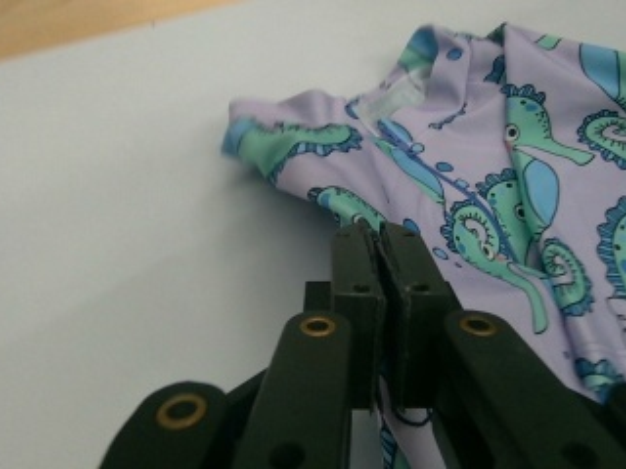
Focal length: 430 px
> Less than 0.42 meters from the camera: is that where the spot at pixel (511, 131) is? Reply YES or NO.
YES
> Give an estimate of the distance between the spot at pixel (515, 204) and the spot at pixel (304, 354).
~163 millimeters
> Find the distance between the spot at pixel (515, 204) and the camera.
~193 millimeters
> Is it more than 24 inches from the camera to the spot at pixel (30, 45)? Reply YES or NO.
NO
